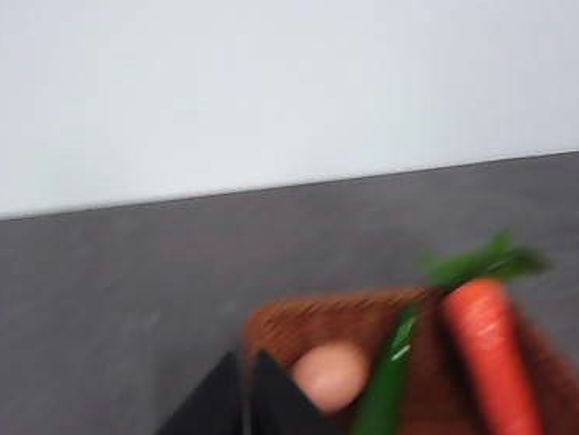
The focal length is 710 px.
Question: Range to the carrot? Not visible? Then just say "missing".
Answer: approximately 18.7 inches

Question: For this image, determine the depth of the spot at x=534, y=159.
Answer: approximately 35.6 inches

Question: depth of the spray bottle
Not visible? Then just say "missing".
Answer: missing

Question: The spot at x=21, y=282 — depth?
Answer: approximately 25.5 inches

